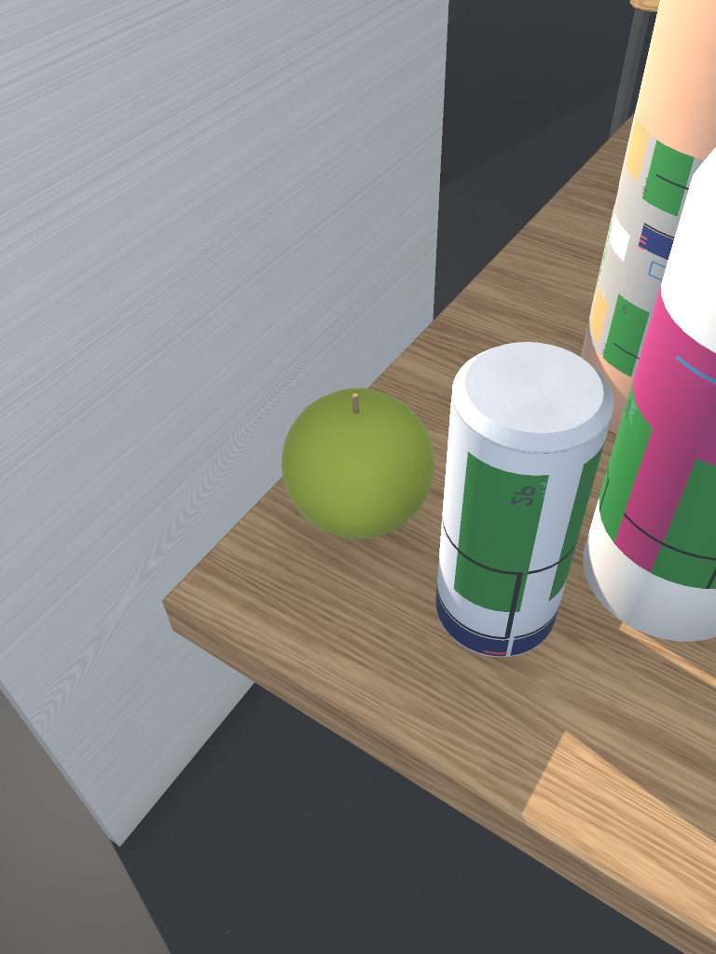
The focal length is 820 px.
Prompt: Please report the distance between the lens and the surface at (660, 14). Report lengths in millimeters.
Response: Around 322 mm.

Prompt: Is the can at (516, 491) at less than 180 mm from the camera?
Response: no

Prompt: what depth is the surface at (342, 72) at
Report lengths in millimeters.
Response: Estimated at 806 mm.

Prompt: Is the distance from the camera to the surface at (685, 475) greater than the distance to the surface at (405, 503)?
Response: no

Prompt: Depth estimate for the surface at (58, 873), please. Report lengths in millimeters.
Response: 1052 mm, roughly.

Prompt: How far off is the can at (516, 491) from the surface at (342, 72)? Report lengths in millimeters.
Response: Best guess: 673 mm.

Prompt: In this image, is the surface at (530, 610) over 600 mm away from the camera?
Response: no

